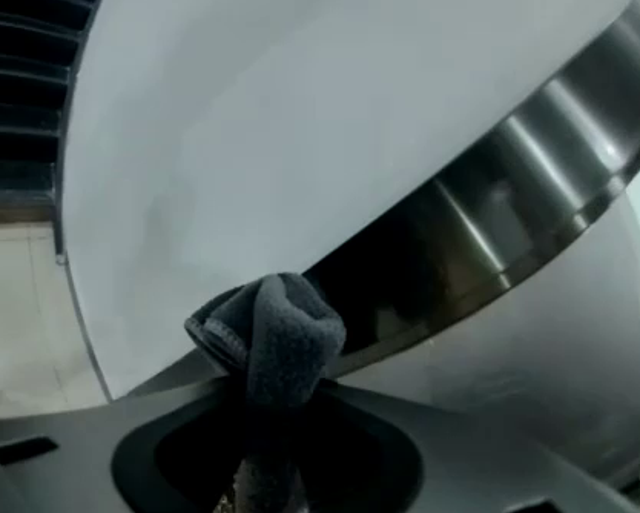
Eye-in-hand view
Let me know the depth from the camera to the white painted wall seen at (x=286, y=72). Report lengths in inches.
7.6 inches
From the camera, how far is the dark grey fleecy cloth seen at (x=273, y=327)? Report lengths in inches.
2.9 inches
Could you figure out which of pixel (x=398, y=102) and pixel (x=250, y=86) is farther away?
pixel (x=250, y=86)
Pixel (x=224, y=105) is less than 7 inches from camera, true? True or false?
false
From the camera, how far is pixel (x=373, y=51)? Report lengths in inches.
6.4 inches
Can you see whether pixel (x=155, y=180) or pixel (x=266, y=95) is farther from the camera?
pixel (x=155, y=180)
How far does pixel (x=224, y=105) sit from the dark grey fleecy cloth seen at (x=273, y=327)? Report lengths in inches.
10.6 inches
